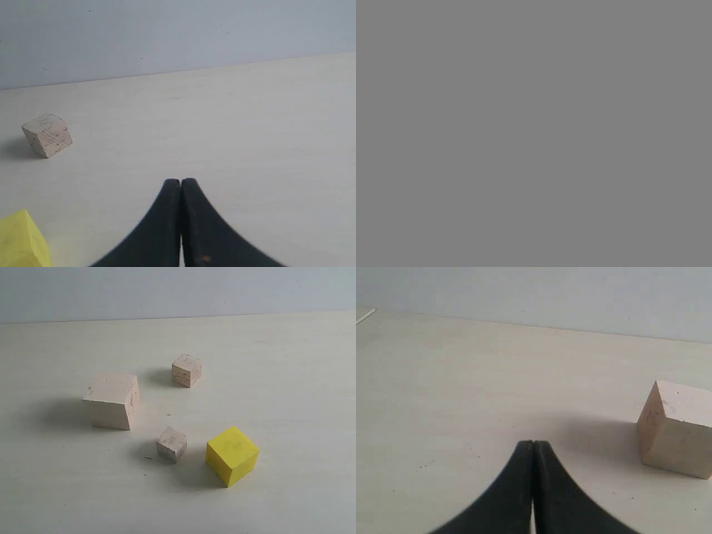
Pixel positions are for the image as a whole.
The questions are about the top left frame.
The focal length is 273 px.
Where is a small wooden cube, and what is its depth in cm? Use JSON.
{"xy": [48, 135], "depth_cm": 43.8}
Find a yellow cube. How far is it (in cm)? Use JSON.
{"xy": [23, 241], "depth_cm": 24.5}
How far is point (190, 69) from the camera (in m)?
0.692
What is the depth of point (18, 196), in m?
0.381
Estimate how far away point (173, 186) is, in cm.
10.7
